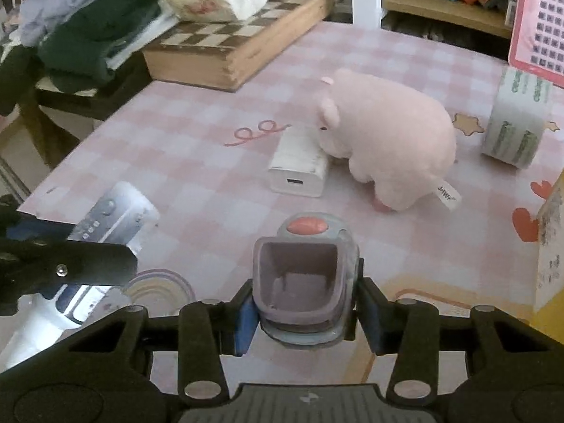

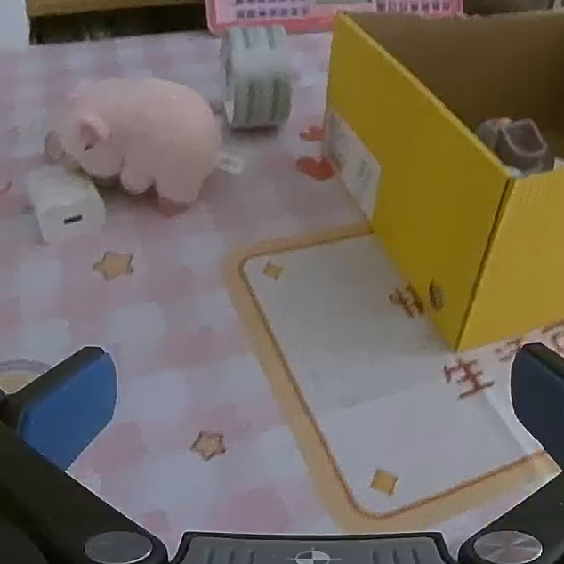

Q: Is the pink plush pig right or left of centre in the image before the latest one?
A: right
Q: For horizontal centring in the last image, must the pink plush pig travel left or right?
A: right
